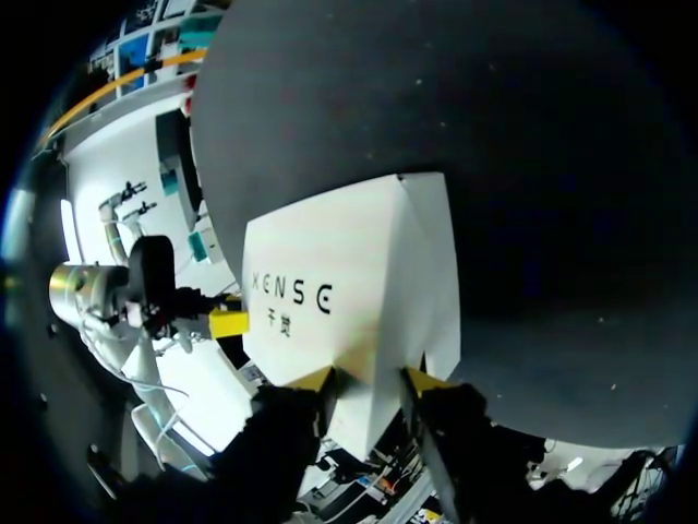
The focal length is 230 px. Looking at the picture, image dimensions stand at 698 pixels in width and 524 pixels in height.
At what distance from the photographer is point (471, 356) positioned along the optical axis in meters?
0.156

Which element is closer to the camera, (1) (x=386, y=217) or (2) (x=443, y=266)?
(1) (x=386, y=217)

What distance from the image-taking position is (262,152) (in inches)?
8.73

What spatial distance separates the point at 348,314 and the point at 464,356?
0.375 feet

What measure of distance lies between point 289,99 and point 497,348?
0.884 ft

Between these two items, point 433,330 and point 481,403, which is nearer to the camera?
point 481,403

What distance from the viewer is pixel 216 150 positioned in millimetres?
335

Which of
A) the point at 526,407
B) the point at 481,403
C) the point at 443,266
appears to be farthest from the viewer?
the point at 526,407

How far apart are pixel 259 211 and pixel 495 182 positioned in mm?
302

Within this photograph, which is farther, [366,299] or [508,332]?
[508,332]

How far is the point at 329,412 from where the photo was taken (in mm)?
89

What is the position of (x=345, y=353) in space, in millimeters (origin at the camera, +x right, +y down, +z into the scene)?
(-9, 34, 102)

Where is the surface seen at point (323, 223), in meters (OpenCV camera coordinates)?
(-0.021, -0.029, 0.114)

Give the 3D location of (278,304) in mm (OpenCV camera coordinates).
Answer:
(-62, 17, 156)

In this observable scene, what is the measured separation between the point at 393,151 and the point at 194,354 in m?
3.553

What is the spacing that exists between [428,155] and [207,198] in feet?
2.238

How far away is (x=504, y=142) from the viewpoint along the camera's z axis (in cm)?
7.9

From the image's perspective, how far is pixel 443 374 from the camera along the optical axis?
132 mm

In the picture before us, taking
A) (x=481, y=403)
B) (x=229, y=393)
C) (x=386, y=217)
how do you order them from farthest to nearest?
(x=229, y=393)
(x=386, y=217)
(x=481, y=403)

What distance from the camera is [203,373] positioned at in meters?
2.500

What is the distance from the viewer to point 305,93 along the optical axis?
0.456ft

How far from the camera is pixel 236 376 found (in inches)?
111.29

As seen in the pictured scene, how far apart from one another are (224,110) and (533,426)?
0.584 metres
